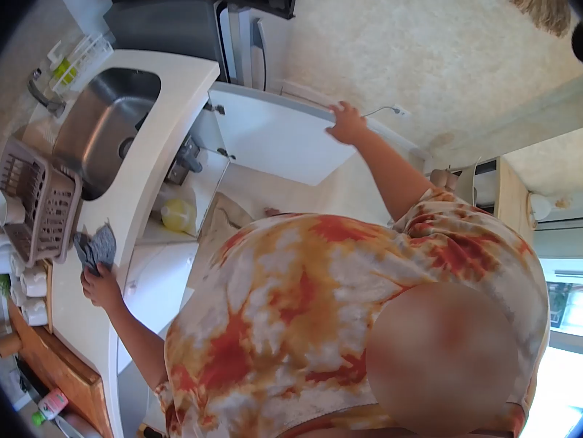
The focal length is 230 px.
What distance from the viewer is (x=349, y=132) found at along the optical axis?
437 mm

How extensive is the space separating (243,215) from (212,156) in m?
0.386

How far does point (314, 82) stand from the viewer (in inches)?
49.08

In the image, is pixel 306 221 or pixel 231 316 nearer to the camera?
pixel 231 316

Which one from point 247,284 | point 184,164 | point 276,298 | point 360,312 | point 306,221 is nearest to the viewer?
point 360,312

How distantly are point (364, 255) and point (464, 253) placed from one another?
8.1 cm

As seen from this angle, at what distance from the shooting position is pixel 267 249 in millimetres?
200

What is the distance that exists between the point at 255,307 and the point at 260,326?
0.017 m

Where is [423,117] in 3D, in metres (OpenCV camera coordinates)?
(0.818, -0.639, 1.116)

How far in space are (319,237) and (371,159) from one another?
11.22 inches

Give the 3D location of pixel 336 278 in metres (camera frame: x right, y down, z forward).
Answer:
(0.033, 0.044, 0.160)

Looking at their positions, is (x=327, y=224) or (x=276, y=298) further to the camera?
(x=327, y=224)

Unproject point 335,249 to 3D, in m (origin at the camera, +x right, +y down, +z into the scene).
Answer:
(0.036, 0.025, 0.178)

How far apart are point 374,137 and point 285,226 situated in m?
0.303

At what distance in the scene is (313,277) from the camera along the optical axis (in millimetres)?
164

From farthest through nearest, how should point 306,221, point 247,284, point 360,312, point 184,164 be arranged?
1. point 184,164
2. point 306,221
3. point 247,284
4. point 360,312

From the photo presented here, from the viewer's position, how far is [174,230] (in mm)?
965

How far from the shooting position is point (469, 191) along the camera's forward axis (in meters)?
0.738

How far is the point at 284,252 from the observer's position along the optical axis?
0.190m

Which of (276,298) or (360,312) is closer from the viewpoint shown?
(360,312)

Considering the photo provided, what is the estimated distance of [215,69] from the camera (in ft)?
1.498

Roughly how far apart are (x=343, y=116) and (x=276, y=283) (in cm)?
41.5

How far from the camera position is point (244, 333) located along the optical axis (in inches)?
6.77
